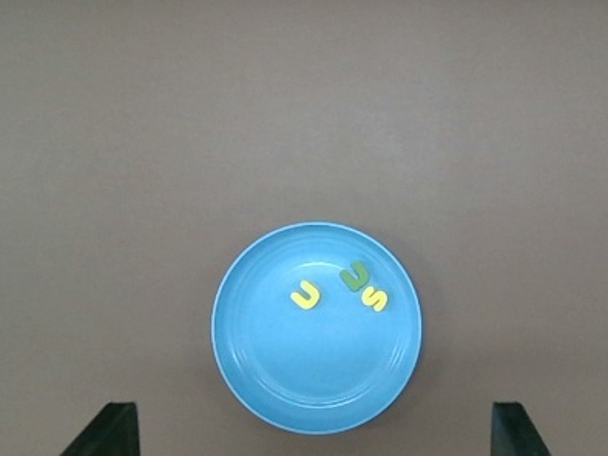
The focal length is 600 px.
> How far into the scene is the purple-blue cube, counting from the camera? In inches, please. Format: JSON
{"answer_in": null}
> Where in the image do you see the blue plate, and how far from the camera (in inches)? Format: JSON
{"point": [312, 375], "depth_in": 23.1}
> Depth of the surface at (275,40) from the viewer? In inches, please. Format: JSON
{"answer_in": 23.5}
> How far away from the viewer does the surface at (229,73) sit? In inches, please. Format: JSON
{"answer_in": 23.7}
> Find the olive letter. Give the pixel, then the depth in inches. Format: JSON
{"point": [354, 276], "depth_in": 22.9}
